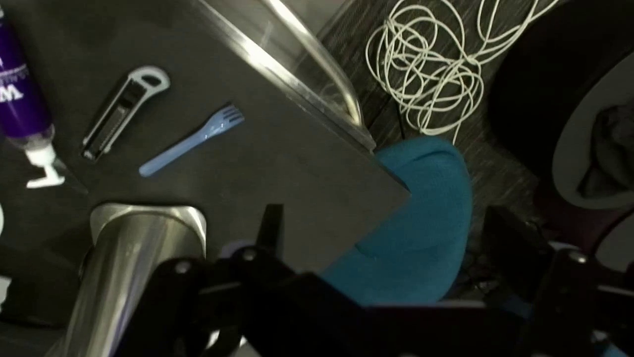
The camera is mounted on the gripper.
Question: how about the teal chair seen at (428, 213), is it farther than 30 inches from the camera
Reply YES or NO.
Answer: YES

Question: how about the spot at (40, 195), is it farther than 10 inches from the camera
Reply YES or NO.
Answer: YES

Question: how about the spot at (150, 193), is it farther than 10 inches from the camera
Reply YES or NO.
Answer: YES

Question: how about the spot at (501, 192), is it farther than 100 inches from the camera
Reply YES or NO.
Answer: NO

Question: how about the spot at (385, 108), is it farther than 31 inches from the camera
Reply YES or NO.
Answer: YES

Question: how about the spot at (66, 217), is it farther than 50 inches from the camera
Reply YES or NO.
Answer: NO

